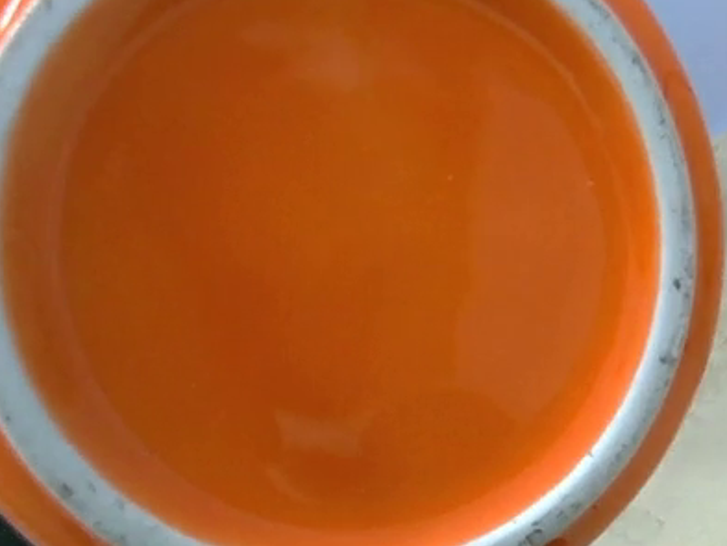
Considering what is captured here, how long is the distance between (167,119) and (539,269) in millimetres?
46

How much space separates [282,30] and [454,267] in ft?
0.108

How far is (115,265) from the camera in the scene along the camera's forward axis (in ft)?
0.308

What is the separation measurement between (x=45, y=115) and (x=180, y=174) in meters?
0.015

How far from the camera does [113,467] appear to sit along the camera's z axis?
0.280 ft

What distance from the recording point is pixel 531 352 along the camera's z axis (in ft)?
0.310

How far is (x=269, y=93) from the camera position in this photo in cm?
9.7

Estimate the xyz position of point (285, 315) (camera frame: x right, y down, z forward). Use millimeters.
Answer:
(-9, 5, 97)

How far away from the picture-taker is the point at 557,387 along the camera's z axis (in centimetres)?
9.3

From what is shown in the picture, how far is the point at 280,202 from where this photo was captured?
0.320ft

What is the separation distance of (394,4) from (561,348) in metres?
0.044

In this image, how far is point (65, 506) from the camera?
82mm

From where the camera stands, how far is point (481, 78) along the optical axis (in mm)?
95

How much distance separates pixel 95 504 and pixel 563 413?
5.2 centimetres

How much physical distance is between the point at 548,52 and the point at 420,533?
57 millimetres

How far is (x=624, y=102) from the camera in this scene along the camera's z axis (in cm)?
8.9

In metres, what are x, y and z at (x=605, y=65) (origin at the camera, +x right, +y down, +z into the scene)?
(0.027, -0.023, 0.089)

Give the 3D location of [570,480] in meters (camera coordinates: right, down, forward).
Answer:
(0.023, 0.023, 0.086)
